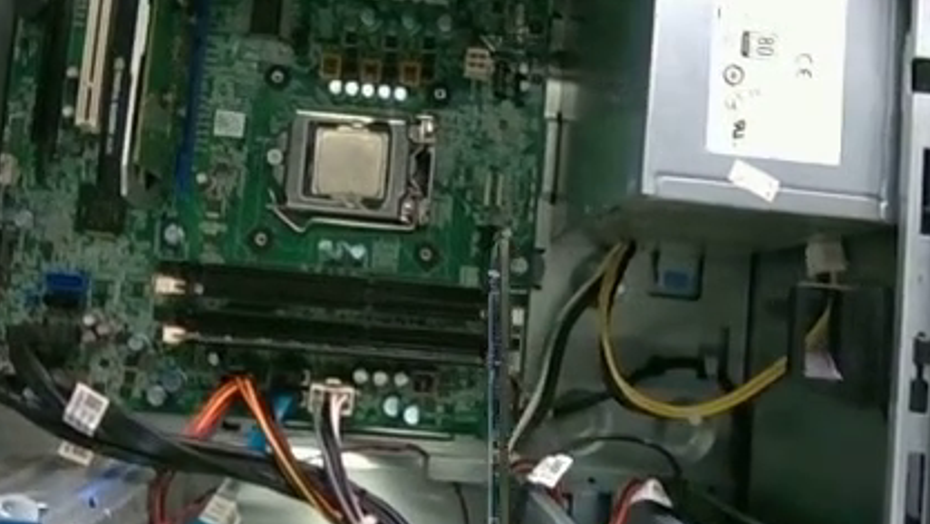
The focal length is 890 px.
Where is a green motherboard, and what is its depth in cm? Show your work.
Pixel: (273, 137)
Opposite edges: (7, 109), (541, 186)
Size in the image = sqrt((541 - 7)**2 + (186 - 109)**2) = 540 px
Real size ~ 24.4 cm
Distance = focal length * real size / size in the image = 890 * 24.4 / 540 = 40.2 cm
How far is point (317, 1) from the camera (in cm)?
40.9
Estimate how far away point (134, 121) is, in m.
0.331
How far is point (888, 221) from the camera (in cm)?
27.4
